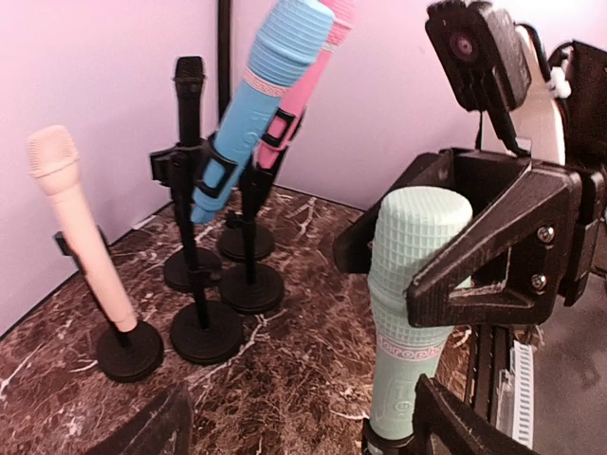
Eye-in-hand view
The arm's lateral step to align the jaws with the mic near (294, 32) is 0.004 meters left.
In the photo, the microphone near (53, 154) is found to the left of the gripper.
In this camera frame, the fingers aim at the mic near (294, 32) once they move up.
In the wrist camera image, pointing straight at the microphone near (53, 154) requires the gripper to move up.
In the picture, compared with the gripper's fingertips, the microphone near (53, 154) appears higher.
